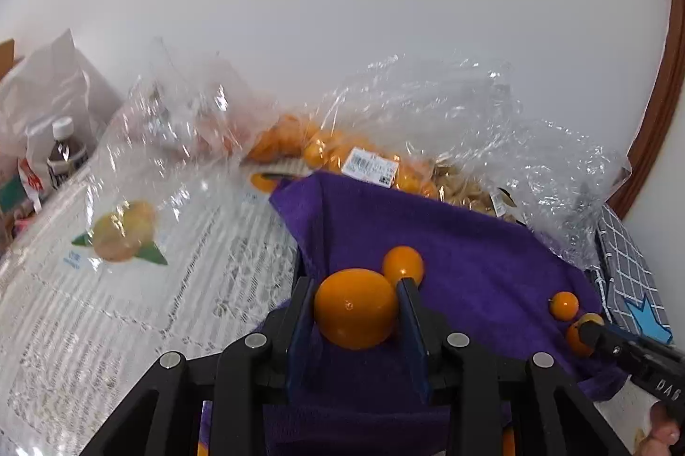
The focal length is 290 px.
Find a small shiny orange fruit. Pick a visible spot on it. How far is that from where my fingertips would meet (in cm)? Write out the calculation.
Where the fingertips would meet: at (355, 287), depth ≈ 13.1 cm
Small shiny orange fruit: at (403, 262), depth ≈ 20.7 cm
Ahead = object depth - fingertip depth = 20.7 - 13.1 = 7.6 cm
Right of the fingertips ≈ 3.5 cm
Down from the fingertips ≈ 0.2 cm
Distance = √(ahead² + right² + down²) = √(7.6² + 3.5² + 0.2²) = 8.4 cm
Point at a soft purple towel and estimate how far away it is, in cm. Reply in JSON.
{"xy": [492, 279], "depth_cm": 26.3}
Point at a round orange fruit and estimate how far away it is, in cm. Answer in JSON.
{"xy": [356, 308], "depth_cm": 9.9}
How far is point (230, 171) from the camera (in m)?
0.256
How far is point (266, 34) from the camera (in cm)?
33.2
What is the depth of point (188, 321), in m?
0.146
